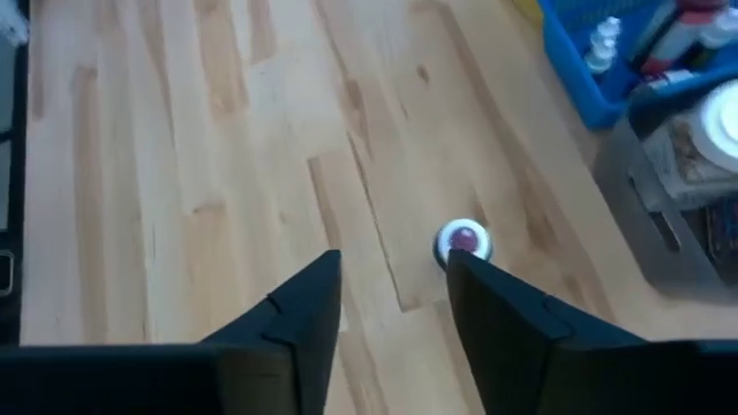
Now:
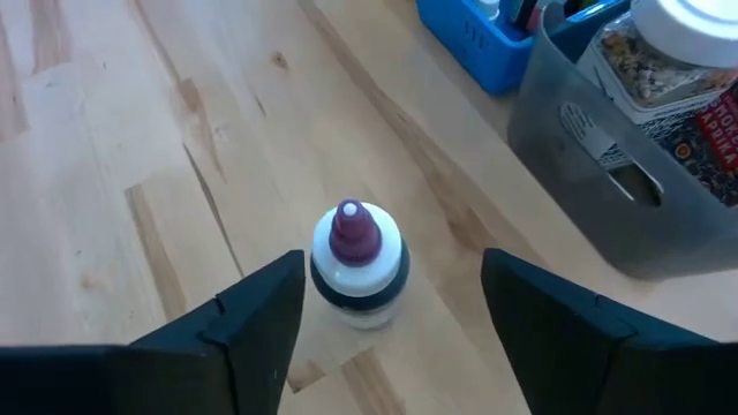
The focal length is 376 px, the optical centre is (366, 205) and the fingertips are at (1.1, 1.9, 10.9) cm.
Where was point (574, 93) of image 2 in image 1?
[636, 163]
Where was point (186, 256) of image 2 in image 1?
[344, 212]
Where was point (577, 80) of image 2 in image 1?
[639, 155]
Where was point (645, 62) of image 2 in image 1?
[693, 154]
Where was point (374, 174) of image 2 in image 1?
[479, 177]
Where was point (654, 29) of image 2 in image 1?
[700, 139]
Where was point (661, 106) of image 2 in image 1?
[699, 185]
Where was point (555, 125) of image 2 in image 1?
[623, 174]
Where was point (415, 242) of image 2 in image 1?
[498, 232]
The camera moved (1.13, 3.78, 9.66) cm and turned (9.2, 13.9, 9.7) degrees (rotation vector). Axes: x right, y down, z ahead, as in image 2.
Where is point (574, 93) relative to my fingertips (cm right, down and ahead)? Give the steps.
Same point in image 1: (636, 163)
Lens distortion: small
With the camera's turn undone = (636, 163) rotated by (-9.2, -13.9, -9.7) degrees = (510, 193)
Parallax in y = 193 - 93 = 100 px
Pixels from centre = 193 - 205 = -12 px
Depth = (focal length * move down - pixels from centre * move ahead) / parallax = (376 * 3.78 - (-12) * 9.66) / 100 = (1421.28 - (-115.92)) / 100 = 1537.2 / 100 = 15.4 cm
Right of the camera = (x - centre x) * depth / focal length = (574 - 366) * 15.4 / 376 = 8.5 cm
Down from the camera = (y - centre y) * depth / focal length = (93 - 205) * 15.4 / 376 = -4.6 cm
Offset = (right, down, depth) - fingertips = (8.5, -4.6, 15.4) - (1.1, 1.9, 10.9) = (7.4, -6.5, 4.5) cm
Is that point where the fingertips would close? no
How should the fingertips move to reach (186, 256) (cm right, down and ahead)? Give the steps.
Same point in image 1: (344, 212)
Lens distortion: small
With the camera's turn undone = (344, 212) rotated by (-9.2, -13.9, -9.7) degrees = (255, 287)
Parallax in x = 255 - 186 = 69 px
Pixels from centre = 255 - 366 = -111 px
Depth = (focal length * move right - pixels from centre * move ahead) / parallax = (376 * 1.13 - (-111) * 9.66) / 69 = (424.88 - (-1072.26)) / 69 = 1497.14 / 69 = 21.7 cm
Right of the camera = (x - centre x) * depth / focal length = (186 - 366) * 21.7 / 376 = -10.4 cm
Down from the camera = (y - centre y) * depth / focal length = (256 - 205) * 21.7 / 376 = 2.9 cm
Offset = (right, down, depth) - fingertips = (-10.4, 2.9, 21.7) - (1.1, 1.9, 10.9) = (-11.5, 1.0, 10.8) cm
Is that point where the fingertips would close? no
